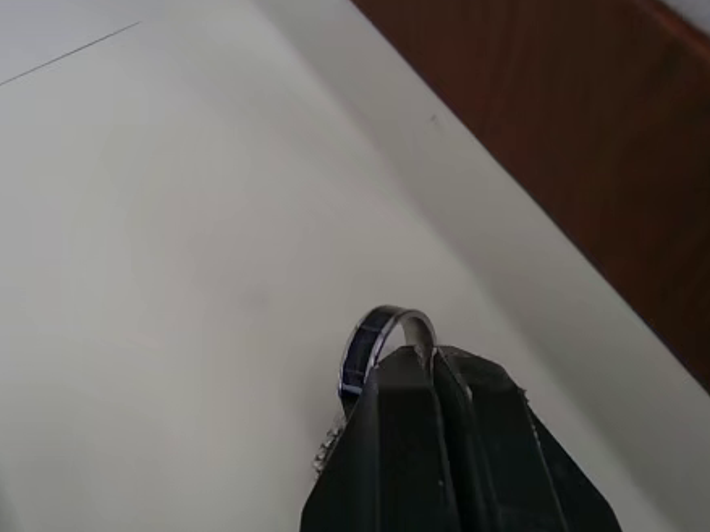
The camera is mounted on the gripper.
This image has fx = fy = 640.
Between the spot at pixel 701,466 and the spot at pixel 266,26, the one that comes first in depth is the spot at pixel 701,466.
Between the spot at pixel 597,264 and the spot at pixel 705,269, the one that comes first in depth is the spot at pixel 705,269.
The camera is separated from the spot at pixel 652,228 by 4.1 inches.
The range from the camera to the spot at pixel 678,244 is 4.0 inches.
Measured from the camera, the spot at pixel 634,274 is 4.5 inches away.
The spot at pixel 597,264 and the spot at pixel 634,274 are 0.4 inches apart.
